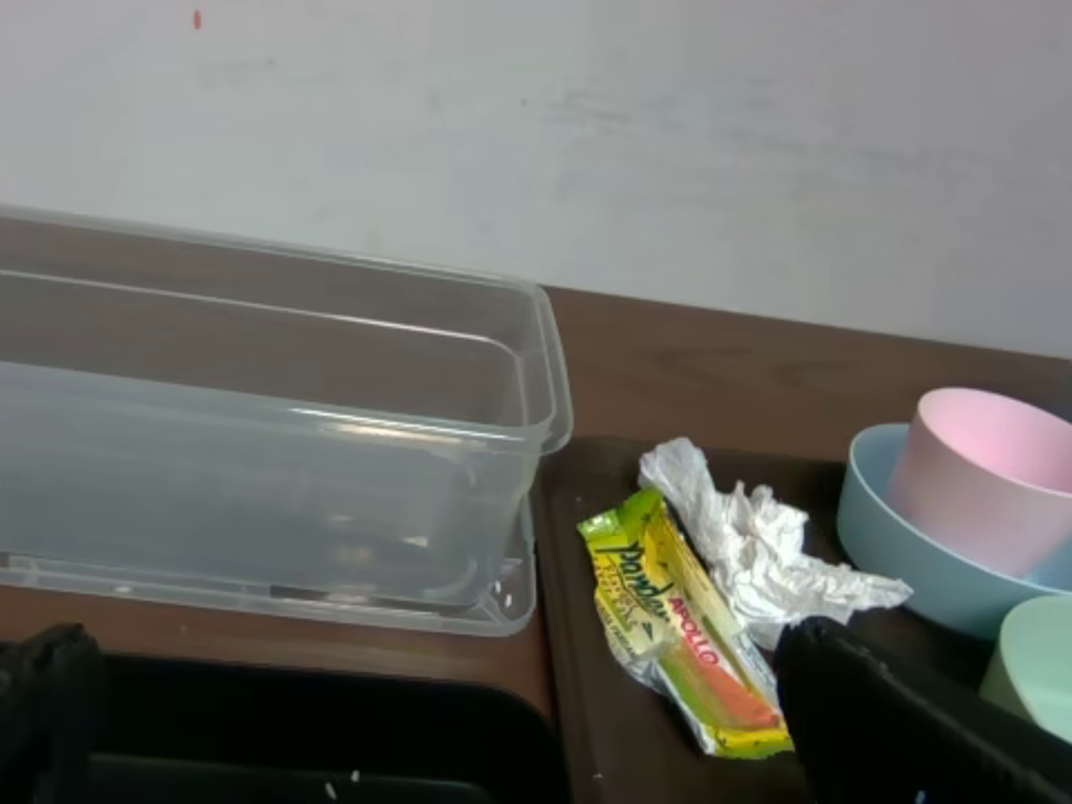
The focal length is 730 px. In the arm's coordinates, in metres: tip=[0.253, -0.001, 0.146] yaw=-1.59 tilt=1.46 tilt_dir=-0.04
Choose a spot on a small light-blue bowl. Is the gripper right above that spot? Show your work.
Small light-blue bowl: at (963, 599)
Spot straight below the gripper: below the picture
Gap right in the picture ~ 0.250 m
Gap up in the picture ~ 0.154 m
Picture right, in the arm's axes = (cos(yaw), sin(yaw)) = (cos(-1.59), sin(-1.59)) = (-0.019, -1.000)
Picture up, in the arm's axes = (-sin(yaw), cos(yaw)) = (1.000, -0.019)
Move = gap right * picture right + gap up * picture up = 0.250 * (-0.019, -1.000) + 0.154 * (1.000, -0.019) = (0.149, -0.253) m
Target = tip + move = (0.253, -0.001) + (0.149, -0.253) = (0.402, -0.254) m
Distance to move = sqrt(0.149**2 + (-0.253)**2) = 0.294 m
Lined up (within 0.02 m)? 0.294 >= 0.02, so no
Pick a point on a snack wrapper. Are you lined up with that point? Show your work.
Snack wrapper: at (682, 646)
Spot straight below the gripper: below the picture
Gap right in the picture ~ 0.125 m
Gap up in the picture ~ 0.134 m
Picture right, in the arm's axes = (cos(yaw), sin(yaw)) = (cos(-1.59), sin(-1.59)) = (-0.019, -1.000)
Picture up, in the arm's axes = (-sin(yaw), cos(yaw)) = (1.000, -0.019)
Move = gap right * picture right + gap up * picture up = 0.125 * (-0.019, -1.000) + 0.134 * (1.000, -0.019) = (0.132, -0.128) m
Target = tip + move = (0.253, -0.001) + (0.132, -0.128) = (0.385, -0.129) m
Distance to move = sqrt(0.132**2 + (-0.128)**2) = 0.184 m
Lined up (within 0.02 m)? 0.184 >= 0.02, so no
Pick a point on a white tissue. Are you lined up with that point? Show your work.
White tissue: at (780, 588)
Spot straight below the gripper: below the picture
Gap right in the picture ~ 0.173 m
Gap up in the picture ~ 0.159 m
Picture right, in the arm's axes = (cos(yaw), sin(yaw)) = (cos(-1.59), sin(-1.59)) = (-0.019, -1.000)
Picture up, in the arm's axes = (-sin(yaw), cos(yaw)) = (1.000, -0.019)
Move = gap right * picture right + gap up * picture up = 0.173 * (-0.019, -1.000) + 0.159 * (1.000, -0.019) = (0.156, -0.176) m
Target = tip + move = (0.253, -0.001) + (0.156, -0.176) = (0.409, -0.177) m
Distance to move = sqrt(0.156**2 + (-0.176)**2) = 0.235 m
Lined up (within 0.02 m)? 0.235 >= 0.02, so no
